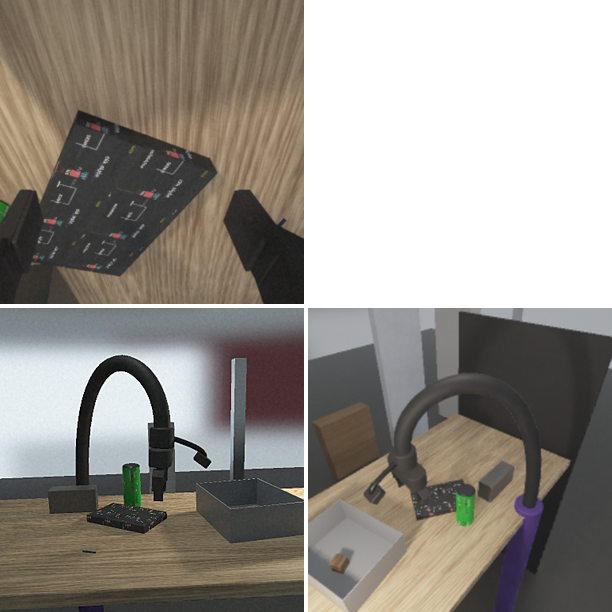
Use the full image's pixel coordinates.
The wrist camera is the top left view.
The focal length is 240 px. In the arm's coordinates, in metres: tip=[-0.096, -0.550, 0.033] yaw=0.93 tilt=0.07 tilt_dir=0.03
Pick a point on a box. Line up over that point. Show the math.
Box: pixel (113, 196)
Going straight down, the gripper lands at: (125, 124)
Error right in the picture ≈ -0.009 m
Error up in the picture ≈ -0.058 m
Picture right, in the arm's axes = (cos(yaw), sin(yaw)) = (cos(0.93), sin(0.93)) = (0.598, 0.802)
Picture up, in the arm's axes = (-sin(yaw), cos(yaw)) = (-0.802, 0.598)
Move = error right × picture right + error up × picture up = -0.009 × (0.598, 0.802) + (-0.058) × (-0.802, 0.598) = (0.041, -0.042) m
Goal = tip + move = (-0.096, -0.550) + (0.041, -0.042) = (-0.055, -0.592) m
Length of the move = √(0.041² + (-0.042)²) = 0.059 m
Lined up already (within 0.02 m)? 0.059 ≥ 0.02, so no
